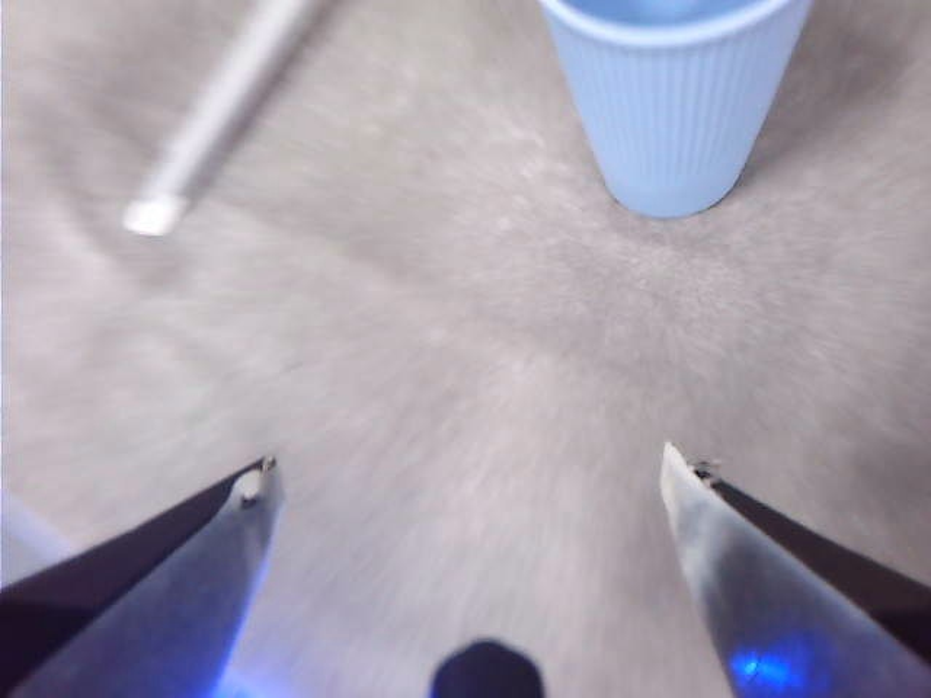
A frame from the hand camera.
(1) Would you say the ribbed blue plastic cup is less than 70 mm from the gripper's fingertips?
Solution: No.
